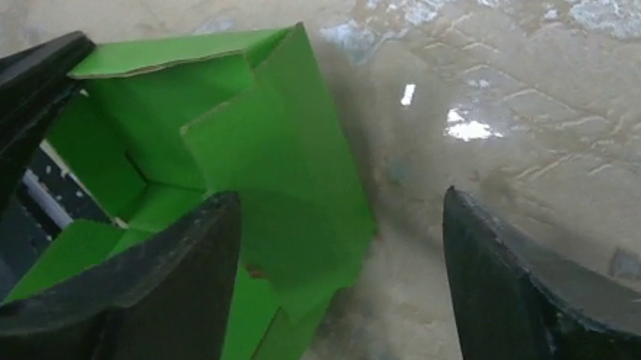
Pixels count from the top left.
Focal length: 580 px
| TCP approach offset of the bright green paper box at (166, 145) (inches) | 2.9 |
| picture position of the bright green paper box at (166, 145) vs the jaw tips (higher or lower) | higher |
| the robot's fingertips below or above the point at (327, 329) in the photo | above |
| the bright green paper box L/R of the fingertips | left |
